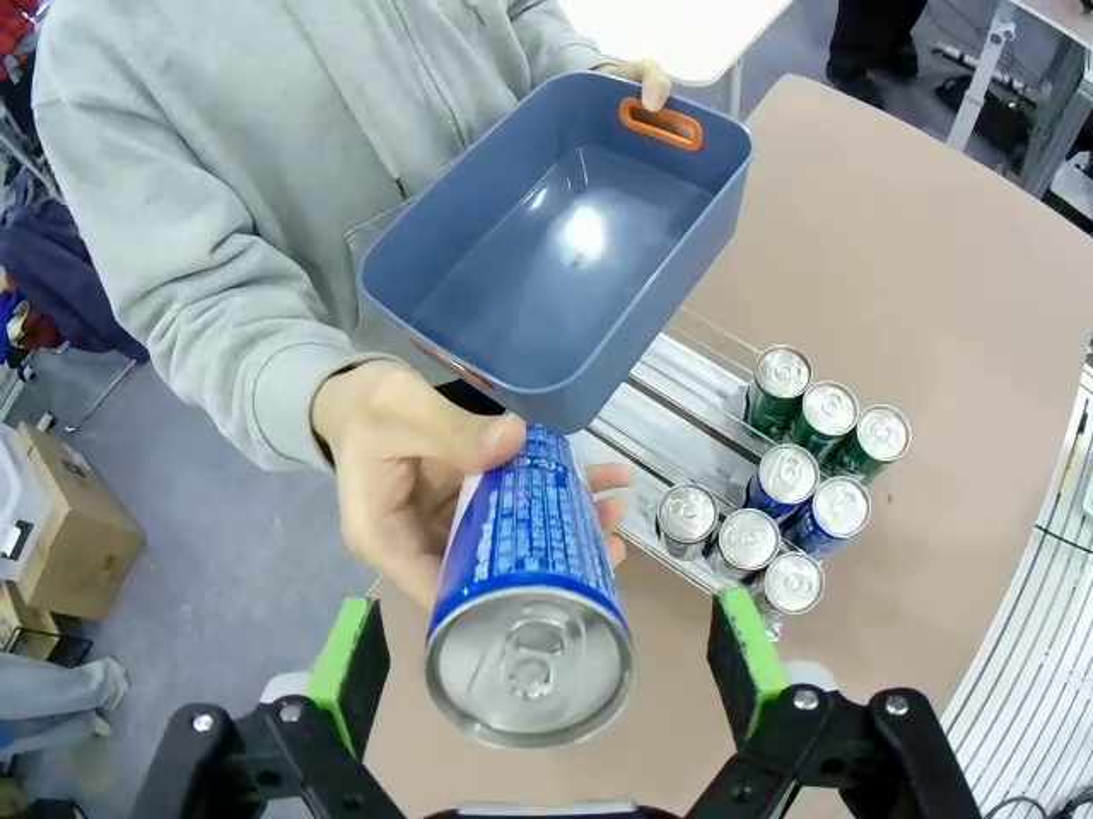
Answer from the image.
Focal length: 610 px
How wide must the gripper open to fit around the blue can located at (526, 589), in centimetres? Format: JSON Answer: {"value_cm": 4.0}
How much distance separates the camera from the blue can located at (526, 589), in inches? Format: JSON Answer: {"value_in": 4.8}
